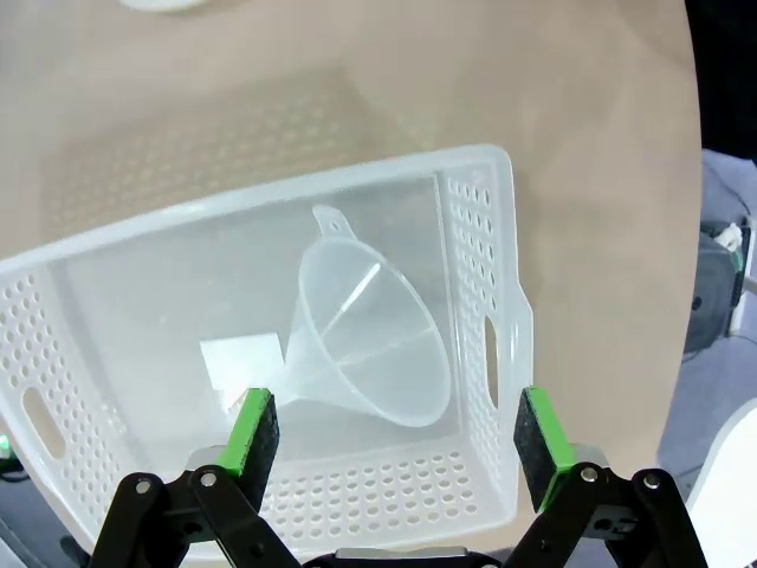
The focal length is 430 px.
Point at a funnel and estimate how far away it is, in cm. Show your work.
Position in the image: (367, 354)
Edge pixels: (296, 304), (442, 341)
Apparent size = √((442 − 296)² + (341 − 304)²) = 151 px
Physical size ≈ 9.1 cm
Depth = focal length × physical size / apparent size = 430 × 9.1 / 151 = 25.9 cm
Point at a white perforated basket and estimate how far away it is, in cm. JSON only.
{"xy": [109, 308], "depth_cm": 23.9}
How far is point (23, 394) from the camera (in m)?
0.182
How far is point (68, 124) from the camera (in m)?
0.197
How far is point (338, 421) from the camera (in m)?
0.279
